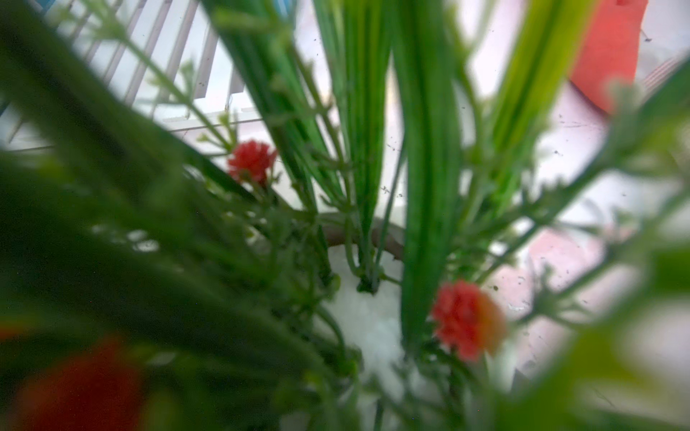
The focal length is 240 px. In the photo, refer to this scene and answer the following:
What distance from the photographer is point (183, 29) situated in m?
0.22

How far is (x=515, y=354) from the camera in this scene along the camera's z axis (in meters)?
0.11

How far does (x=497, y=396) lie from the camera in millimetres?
75

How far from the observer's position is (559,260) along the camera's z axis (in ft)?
0.43

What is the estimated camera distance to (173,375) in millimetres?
49

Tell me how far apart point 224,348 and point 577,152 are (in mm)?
211

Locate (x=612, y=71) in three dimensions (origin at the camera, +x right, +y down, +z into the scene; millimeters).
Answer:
(167, -80, 148)

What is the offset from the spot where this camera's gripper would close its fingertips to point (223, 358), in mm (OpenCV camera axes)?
(-30, -17, -36)

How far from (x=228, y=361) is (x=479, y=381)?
83mm

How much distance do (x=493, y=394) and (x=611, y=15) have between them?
229mm

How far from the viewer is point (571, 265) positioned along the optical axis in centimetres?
12.9

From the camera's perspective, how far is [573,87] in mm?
171

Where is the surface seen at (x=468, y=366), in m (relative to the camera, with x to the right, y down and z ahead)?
(0.048, 0.054, 0.091)

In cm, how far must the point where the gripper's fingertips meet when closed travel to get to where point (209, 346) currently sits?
5.5

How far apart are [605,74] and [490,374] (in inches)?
7.48

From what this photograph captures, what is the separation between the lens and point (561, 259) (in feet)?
0.43

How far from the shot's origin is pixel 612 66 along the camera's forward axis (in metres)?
0.15

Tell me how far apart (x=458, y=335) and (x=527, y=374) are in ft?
0.23

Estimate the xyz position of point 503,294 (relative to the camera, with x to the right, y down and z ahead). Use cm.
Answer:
(8.5, 4.1, 12.7)

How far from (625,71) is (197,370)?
0.814ft

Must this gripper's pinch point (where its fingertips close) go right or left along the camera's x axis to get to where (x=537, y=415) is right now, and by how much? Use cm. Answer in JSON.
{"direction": "right", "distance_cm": 3.7}
